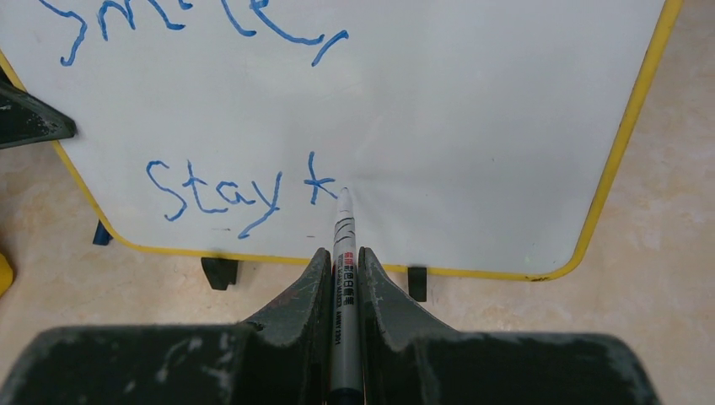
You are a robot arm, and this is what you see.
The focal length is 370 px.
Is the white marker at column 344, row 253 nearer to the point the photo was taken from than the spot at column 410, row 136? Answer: yes
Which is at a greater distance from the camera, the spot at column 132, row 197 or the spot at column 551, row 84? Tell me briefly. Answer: The spot at column 132, row 197, it's more distant.
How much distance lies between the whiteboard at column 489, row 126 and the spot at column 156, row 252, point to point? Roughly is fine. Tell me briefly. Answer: Around 11 in.
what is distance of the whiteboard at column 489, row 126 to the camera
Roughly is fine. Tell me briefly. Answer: It's 7 in away.
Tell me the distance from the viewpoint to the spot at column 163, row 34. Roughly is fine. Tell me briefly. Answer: It's 8 in away.
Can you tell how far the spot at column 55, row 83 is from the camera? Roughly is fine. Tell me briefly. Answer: It's 9 in away.
